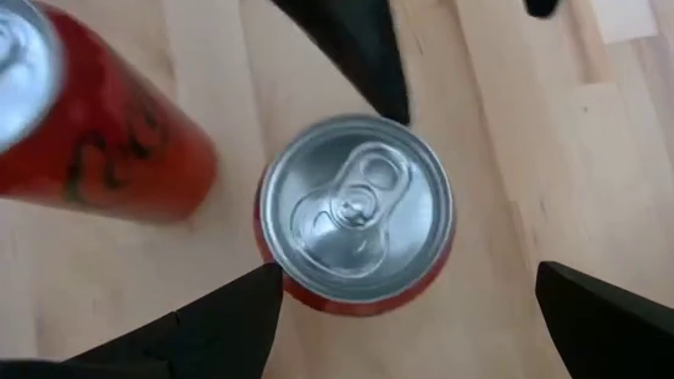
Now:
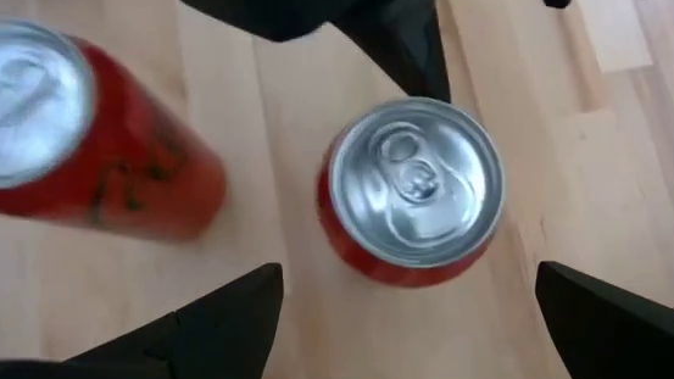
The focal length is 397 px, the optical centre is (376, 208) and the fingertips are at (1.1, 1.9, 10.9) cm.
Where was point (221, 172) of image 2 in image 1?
[210, 151]
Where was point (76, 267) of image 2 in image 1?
[67, 250]
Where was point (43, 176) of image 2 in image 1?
[13, 149]
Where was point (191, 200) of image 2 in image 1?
[179, 179]
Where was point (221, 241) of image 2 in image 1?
[214, 224]
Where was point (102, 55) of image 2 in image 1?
[73, 22]
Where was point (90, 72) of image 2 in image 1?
[56, 38]
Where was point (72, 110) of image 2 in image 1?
[43, 79]
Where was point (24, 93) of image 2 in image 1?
out of view
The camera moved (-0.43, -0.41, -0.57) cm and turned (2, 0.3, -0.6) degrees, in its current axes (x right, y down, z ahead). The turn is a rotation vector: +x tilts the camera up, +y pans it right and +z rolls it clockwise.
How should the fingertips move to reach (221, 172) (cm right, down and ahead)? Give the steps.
Same point in image 1: (210, 151)
Lens distortion: small
Without the rotation = (210, 151) rotated by (-2, -0.3, 0.6) degrees = (209, 163)
Disparity in x = 209 - 221 = -12 px
Pixels from centre = 209 - 376 = -167 px
Depth = (focal length * move right - pixels from centre * move ahead) / disparity = (397 * (-0.43) - (-167) * (-0.57)) / (-12) = (-170.71 - 95.19) / (-12) = -265.9 / (-12) = 22.2 cm
Right of the camera = (x - centre x) * depth / focal length = (221 - 376) * 22.2 / 397 = -8.7 cm
Down from the camera = (y - centre y) * depth / focal length = (172 - 208) * 22.2 / 397 = -2.0 cm
Offset = (right, down, depth) - fingertips = (-8.7, -2.0, 22.2) - (1.1, 1.9, 10.9) = (-9.8, -3.9, 11.3) cm
Would the fingertips close on that exact spot? no
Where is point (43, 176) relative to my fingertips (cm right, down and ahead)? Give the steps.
Same point in image 1: (13, 149)
Lens distortion: small
Without the rotation = (13, 149) rotated by (-2, -0.3, 0.6) degrees = (11, 159)
Disparity in x = 11 - 43 = -32 px
Pixels from centre = 11 - 376 = -365 px
Depth = (focal length * move right - pixels from centre * move ahead) / disparity = (397 * (-0.43) - (-365) * (-0.57)) / (-32) = (-170.71 - 208.05) / (-32) = -378.76 / (-32) = 11.8 cm
Right of the camera: about -10.1 cm
Down from the camera: about -1.0 cm
Offset = (right, down, depth) - fingertips = (-10.1, -1.0, 11.8) - (1.1, 1.9, 10.9) = (-11.2, -2.9, 0.9) cm
Would the fingertips close on that exact spot? no
